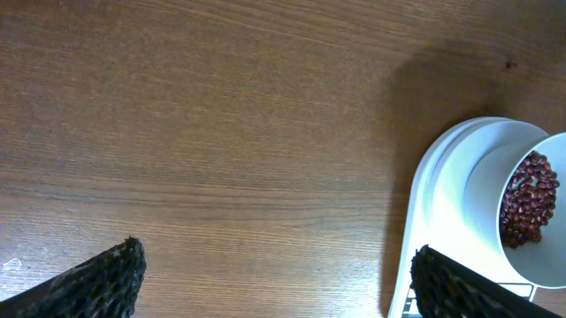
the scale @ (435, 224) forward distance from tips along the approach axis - 134 mm.
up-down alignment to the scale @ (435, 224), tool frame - Down: 93 mm.
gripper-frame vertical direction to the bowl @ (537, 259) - Down.
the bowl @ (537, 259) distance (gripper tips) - 272 mm.
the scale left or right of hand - Right.
